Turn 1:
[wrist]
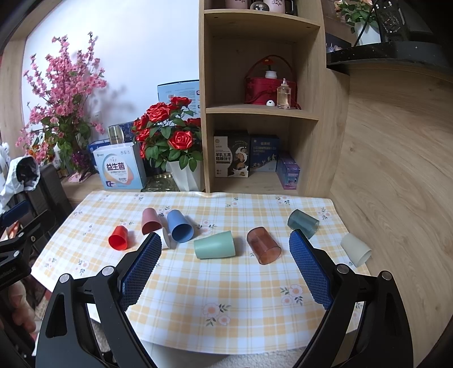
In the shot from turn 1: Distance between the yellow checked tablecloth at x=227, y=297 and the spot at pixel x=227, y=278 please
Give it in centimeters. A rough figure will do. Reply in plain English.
approx 6 centimeters
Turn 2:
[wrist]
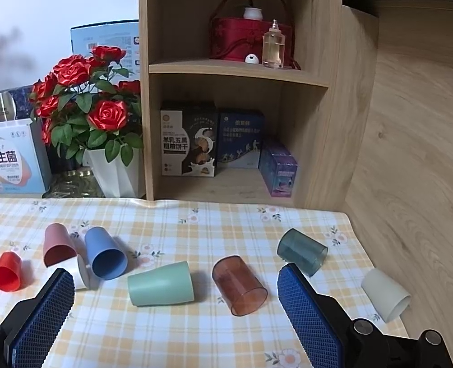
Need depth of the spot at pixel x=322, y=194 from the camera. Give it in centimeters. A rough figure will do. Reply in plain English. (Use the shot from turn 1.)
Looks like 70 centimeters.
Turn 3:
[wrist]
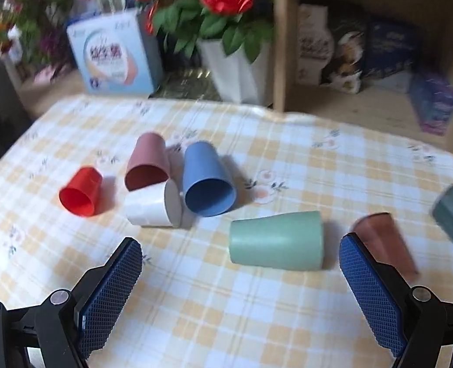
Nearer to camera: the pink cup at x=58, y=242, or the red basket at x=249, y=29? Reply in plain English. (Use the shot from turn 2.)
The pink cup is nearer the lens.
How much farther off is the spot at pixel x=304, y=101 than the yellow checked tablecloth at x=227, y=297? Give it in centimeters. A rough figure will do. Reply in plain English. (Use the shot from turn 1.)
Something like 27 centimeters.
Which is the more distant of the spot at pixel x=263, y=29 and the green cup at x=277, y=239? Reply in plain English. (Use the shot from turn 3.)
I think the spot at pixel x=263, y=29.
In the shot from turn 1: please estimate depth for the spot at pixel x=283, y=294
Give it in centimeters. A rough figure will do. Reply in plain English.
Estimated at 36 centimeters.
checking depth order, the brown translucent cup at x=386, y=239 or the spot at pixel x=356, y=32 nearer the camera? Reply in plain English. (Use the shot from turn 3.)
I'd say the brown translucent cup at x=386, y=239.
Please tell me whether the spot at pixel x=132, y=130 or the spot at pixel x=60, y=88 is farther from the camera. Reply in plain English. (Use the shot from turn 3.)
The spot at pixel x=60, y=88 is deeper.
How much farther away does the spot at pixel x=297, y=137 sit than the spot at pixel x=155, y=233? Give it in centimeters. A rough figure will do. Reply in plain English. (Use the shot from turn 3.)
The spot at pixel x=297, y=137 is farther by 11 centimeters.
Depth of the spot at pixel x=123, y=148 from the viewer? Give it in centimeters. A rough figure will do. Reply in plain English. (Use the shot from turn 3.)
I'd estimate 51 centimeters.
